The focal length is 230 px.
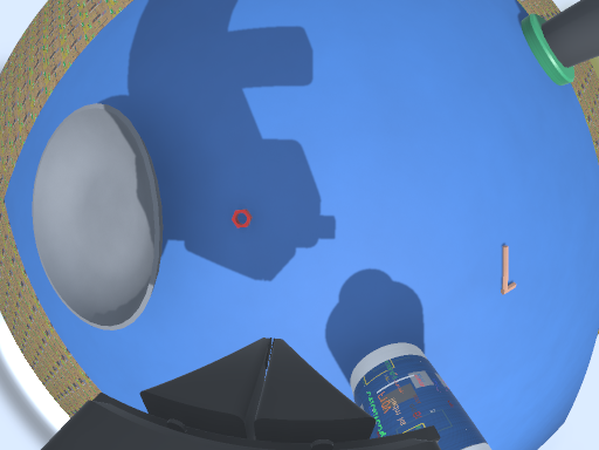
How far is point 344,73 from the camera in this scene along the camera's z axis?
0.120 metres

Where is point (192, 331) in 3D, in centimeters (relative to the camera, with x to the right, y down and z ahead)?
(-7.5, 7.4, 14.1)

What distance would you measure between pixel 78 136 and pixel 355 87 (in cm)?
18.9

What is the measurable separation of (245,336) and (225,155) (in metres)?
0.115

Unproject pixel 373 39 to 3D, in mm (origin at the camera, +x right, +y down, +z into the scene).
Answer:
(49, -123, 116)

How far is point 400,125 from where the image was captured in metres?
0.124

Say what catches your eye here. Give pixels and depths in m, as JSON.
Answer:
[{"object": "nut", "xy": [238, 223], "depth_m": 0.127}, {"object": "bowl", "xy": [98, 217], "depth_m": 0.128}, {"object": "hex key", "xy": [504, 272], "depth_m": 0.131}]

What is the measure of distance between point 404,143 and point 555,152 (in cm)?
18.6

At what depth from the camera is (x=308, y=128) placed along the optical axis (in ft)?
0.409

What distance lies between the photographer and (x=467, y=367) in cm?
14.5

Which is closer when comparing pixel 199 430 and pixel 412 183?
pixel 199 430

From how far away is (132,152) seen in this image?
0.114 meters

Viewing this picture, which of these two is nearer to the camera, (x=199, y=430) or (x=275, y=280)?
(x=199, y=430)

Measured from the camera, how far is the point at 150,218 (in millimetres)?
124

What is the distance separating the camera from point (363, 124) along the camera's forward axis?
0.407ft

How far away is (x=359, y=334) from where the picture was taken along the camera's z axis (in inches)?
5.49

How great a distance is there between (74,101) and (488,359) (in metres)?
0.449

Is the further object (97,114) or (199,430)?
(97,114)
